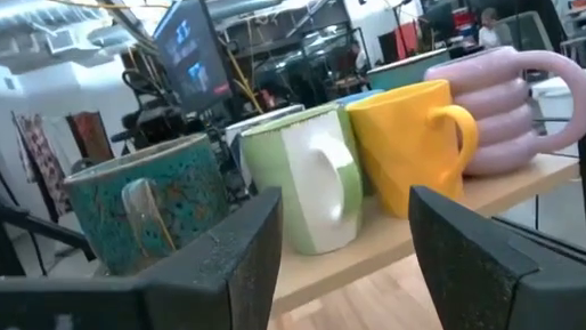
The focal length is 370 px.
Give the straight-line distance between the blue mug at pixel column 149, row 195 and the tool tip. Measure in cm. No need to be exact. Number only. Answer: 16
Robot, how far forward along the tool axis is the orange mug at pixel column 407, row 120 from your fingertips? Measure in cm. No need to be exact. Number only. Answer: 16
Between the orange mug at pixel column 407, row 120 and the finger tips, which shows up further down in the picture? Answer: the finger tips
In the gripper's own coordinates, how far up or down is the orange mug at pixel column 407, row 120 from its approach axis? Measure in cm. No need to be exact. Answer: 3 down
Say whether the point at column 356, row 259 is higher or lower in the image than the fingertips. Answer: lower
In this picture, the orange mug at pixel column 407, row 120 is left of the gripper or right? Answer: right
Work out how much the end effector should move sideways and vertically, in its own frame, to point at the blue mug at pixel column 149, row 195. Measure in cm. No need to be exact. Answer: 11 left; 6 down
